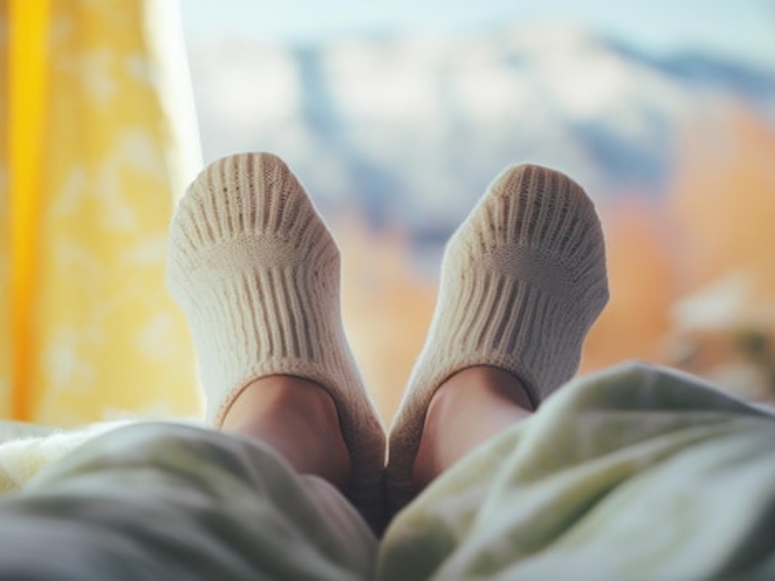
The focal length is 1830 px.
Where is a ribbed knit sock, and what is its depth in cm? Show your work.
Location: (269, 300)
Opposite edges: (206, 168), (375, 525)
Size in the image = sqrt((375 - 206)^2 + (525 - 168)^2) = 395 px
True size: about 23.0 cm
Depth = focal length * true size / size in the image = 1830 * 23.0 / 395 = 106.6 cm
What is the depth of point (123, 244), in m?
1.331
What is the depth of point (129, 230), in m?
1.333
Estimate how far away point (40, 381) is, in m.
1.324
